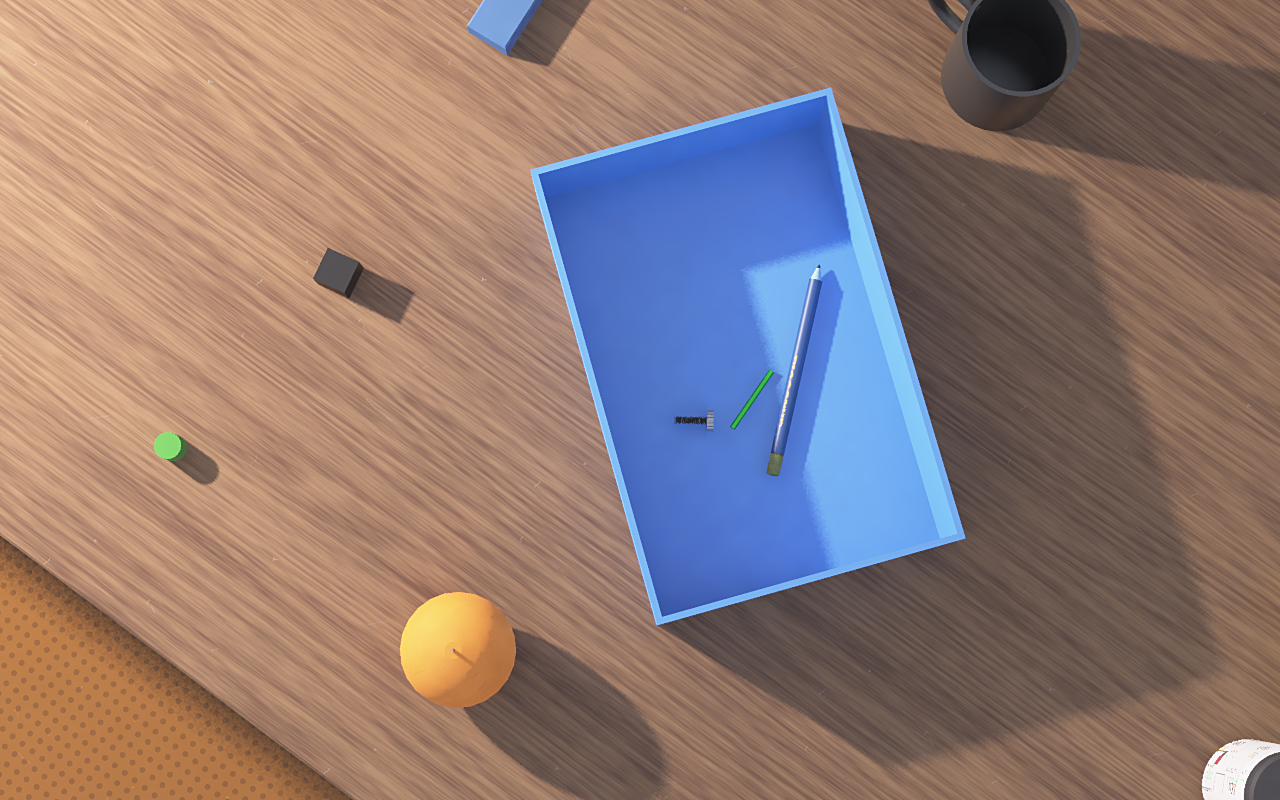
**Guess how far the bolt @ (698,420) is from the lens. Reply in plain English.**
The z-distance from the camera to the bolt @ (698,420) is 1.30 m.

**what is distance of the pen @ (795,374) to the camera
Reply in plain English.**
The picture puts the pen @ (795,374) at a depth of 1.30 m.

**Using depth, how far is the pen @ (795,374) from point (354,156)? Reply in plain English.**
The segment joining the pen @ (795,374) and point (354,156) has a length of 0.33 m.

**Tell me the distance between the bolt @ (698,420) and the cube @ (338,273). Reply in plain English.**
The cube @ (338,273) lies at a distance from the bolt @ (698,420) of about 0.26 m.

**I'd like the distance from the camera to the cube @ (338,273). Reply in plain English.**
Relative to the camera, the cube @ (338,273) sits at a depth of 1.30 m.

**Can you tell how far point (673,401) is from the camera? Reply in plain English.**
Seen from the camera, point (673,401) lies at a depth of 1.31 m.

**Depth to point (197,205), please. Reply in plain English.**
In this image, the depth of point (197,205) is roughly 1.33 m.

